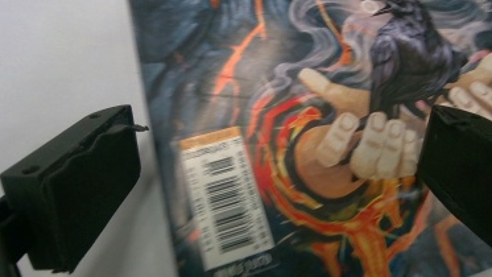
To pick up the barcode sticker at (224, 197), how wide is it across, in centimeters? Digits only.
2.0
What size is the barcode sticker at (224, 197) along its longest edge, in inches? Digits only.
1.5
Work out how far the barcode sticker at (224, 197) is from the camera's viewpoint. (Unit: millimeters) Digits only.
88
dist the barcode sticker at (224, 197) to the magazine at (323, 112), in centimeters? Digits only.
4.4
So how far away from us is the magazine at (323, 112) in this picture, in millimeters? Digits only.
100
